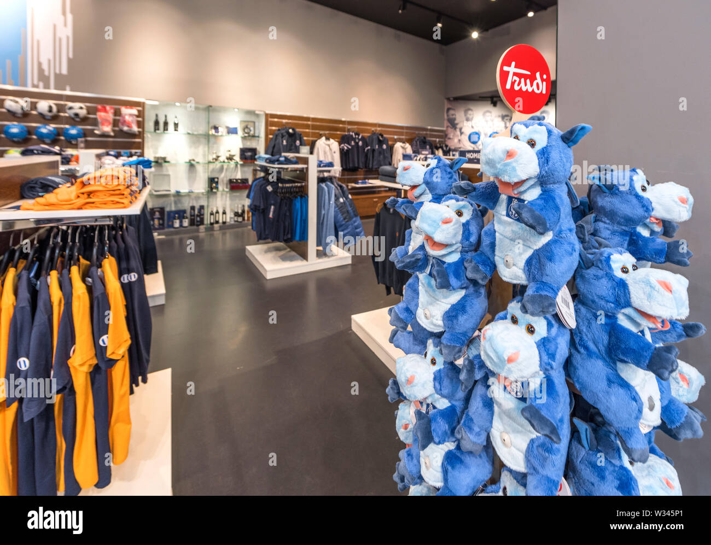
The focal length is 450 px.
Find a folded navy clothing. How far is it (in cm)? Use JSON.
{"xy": [42, 185], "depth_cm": 223.5}
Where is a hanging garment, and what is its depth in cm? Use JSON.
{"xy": [16, 389], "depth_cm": 159.0}
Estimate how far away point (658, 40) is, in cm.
145.5
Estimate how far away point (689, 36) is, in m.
1.41
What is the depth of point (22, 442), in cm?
165.8
